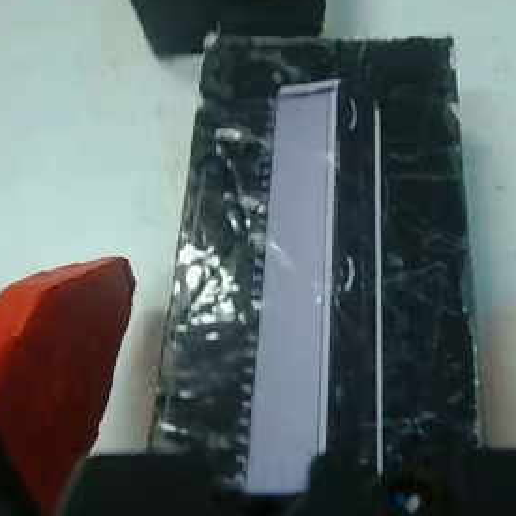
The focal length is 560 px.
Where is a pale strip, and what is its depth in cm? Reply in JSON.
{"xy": [293, 271], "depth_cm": 10.4}
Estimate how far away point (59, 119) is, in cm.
15.0
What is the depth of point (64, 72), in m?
0.16
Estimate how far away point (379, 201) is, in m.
0.11
